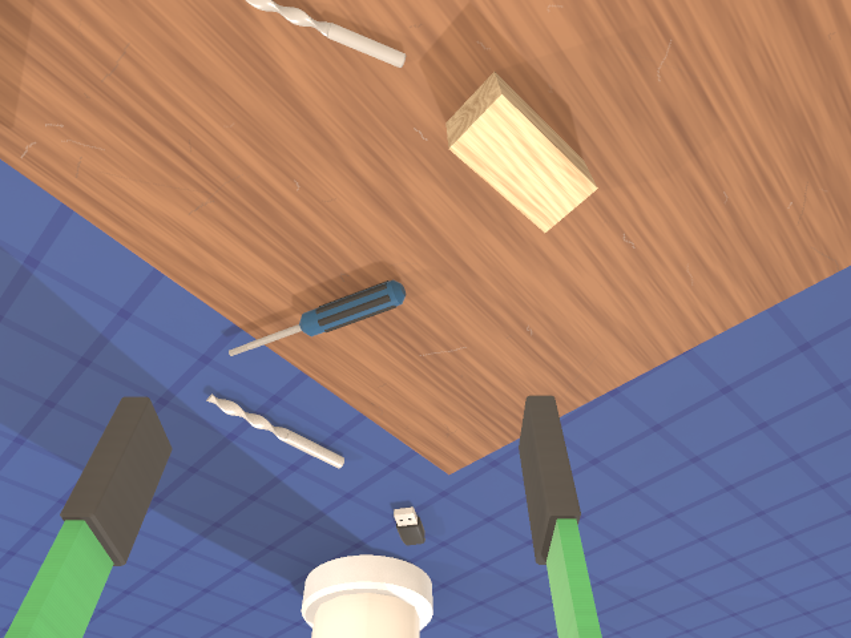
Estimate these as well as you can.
Question: If the hand keeps moving straight where it points, how far until the fingertips are level with the block? Tell me briefly.
Answer: Looks like 98 millimetres.

Question: What left-right shift would put the TCP in line with the USB stick? Reply in plain English.
Answer: 8 millimetres to the right to line up with the USB stick.

Question: What's the along-axis gap between the gripper tips and the drill bit seen at (334, 32)? Tell me briefly.
Answer: The drill bit seen at (334, 32): 114 millimetres.

Question: Suppose you drive the end effector forward by 200 millimetres. Would you still come up short of the drill bit seen at (279, 432)? (Y/N)
Answer: N.

Question: Could you work out how far sideways the hand needs to shift to line up with the screwdriver seen at (339, 313)? Tell me briefly.
Answer: 18 millimetres to the left, approximately.

Question: you're the gripper. is the point at (181, 177) less than 250 millimetres from your fingertips? (Y/N)
Answer: Y.

Question: Does reaching the drill bit seen at (334, 32) mean moving the hand left or right? Tell me briefly.
Answer: Left, no doubt.

Question: What depth would a depth sensor at the camera report for the USB stick? Tell me briefly.
Answer: 356 millimetres, roughly.

